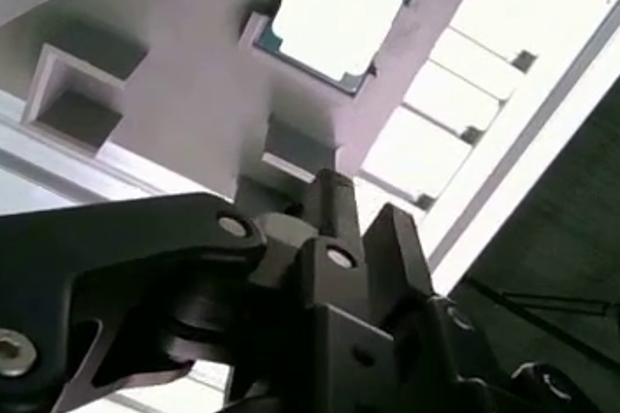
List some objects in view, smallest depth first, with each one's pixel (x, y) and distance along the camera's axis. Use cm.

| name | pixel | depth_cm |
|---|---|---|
| gray plastic block | [257, 23] | 28.2 |
| gray plastic block | [301, 157] | 29.6 |
| gray plastic block | [76, 92] | 30.8 |

